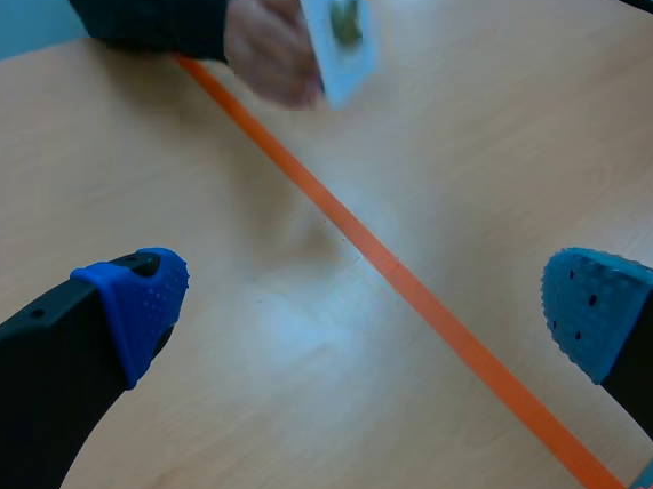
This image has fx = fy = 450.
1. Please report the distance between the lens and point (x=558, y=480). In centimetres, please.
26.7cm
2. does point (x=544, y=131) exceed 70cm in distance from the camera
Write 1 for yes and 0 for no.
0
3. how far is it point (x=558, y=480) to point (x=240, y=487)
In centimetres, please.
19.1cm
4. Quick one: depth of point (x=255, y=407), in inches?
11.4in
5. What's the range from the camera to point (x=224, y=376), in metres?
0.301m
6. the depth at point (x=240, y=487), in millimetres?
263mm
